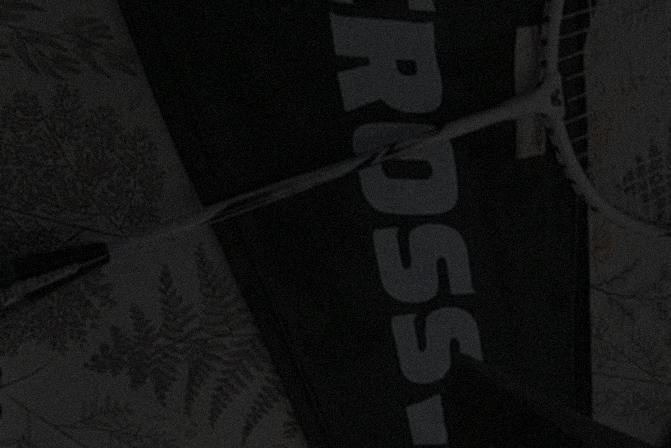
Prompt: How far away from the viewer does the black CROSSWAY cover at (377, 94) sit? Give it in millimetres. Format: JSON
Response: {"result_mm": 330}

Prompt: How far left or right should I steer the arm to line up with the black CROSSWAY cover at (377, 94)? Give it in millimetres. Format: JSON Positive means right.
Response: {"right_mm": 67}

